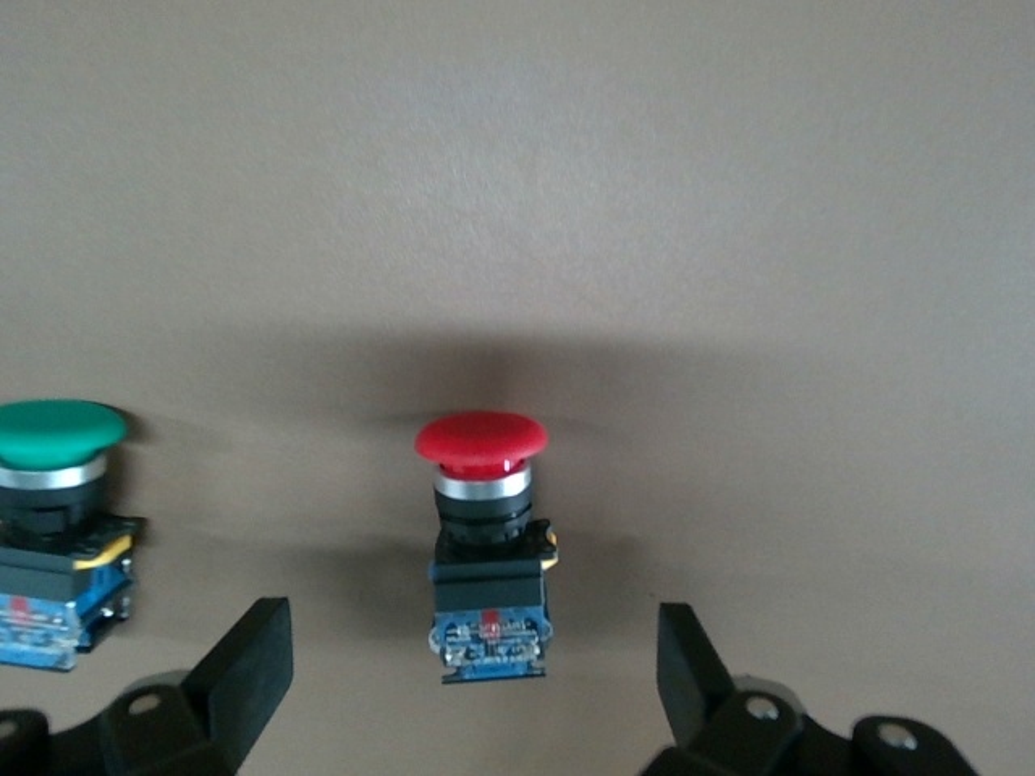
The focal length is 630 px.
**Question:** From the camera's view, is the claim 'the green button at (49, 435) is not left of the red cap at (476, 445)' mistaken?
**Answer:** yes

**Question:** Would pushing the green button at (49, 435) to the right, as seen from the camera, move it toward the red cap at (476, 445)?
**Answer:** yes

